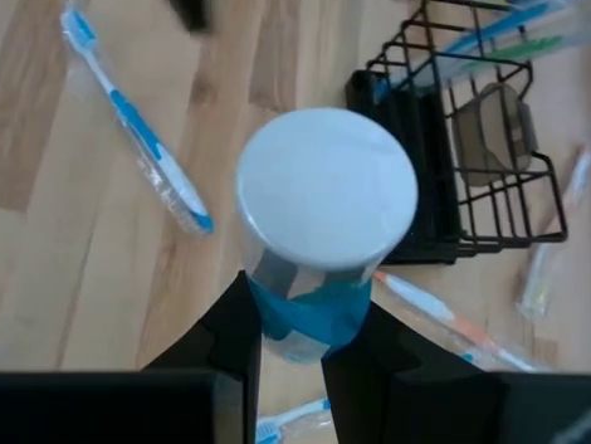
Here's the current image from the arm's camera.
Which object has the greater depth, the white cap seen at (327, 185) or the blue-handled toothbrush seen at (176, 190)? The blue-handled toothbrush.
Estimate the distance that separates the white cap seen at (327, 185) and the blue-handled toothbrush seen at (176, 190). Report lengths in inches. Around 9 inches.
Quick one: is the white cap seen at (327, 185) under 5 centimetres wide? Yes.
